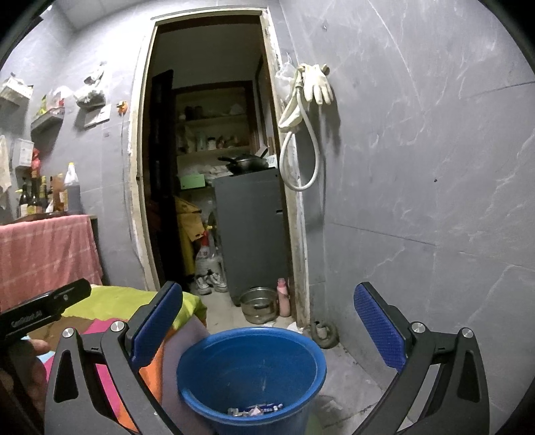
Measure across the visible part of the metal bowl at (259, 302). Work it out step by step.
Actual span ≈ 20.5 cm
Opposite edges: (240, 305), (277, 305)
Span in pixels = 277 - 240 = 37 px
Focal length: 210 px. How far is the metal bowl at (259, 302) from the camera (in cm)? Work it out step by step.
Depth = focal length * actual span / span in pixels = 210 * 20.5 / 37 = 116.4 cm
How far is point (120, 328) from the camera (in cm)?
6.1
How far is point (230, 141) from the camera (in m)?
2.017
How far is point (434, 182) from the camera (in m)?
0.316
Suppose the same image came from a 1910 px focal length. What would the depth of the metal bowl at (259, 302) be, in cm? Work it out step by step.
Depth = focal length * actual span / span in pixels = 1910 * 20.5 / 37 = 1058.2 cm
